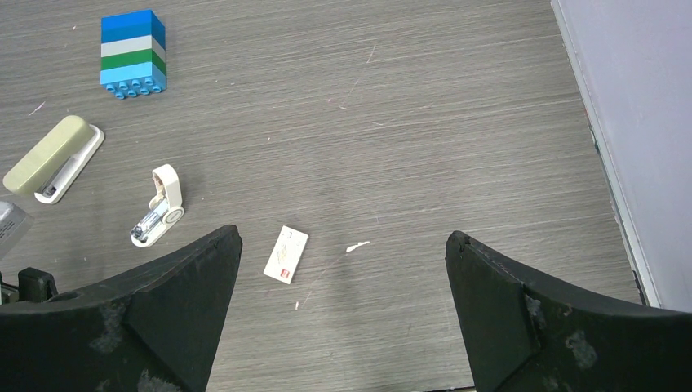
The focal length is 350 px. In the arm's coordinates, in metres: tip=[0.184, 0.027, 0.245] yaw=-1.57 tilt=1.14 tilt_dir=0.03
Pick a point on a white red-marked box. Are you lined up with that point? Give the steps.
White red-marked box: pixel (286, 254)
Spot straight below the gripper: (361, 269)
Error right in the image: about -0.077 m
Error up in the image: about 0.014 m
Image right, in the arm's axes = (cos(yaw), sin(yaw)) = (cos(-1.57), sin(-1.57)) = (0.001, -1.000)
Image up, in the arm's axes = (-sin(yaw), cos(yaw)) = (1.000, 0.001)
Move = error right * image right + error up * image up = -0.077 * (0.001, -1.000) + 0.014 * (1.000, 0.001) = (0.014, 0.077) m
Goal = tip + move = (0.184, 0.027) + (0.014, 0.077) = (0.198, 0.104) m
Distance to move = sqrt(0.014^2 + 0.077^2) = 0.078 m
Lined up (within 0.02 m)? 0.078 >= 0.02, so no
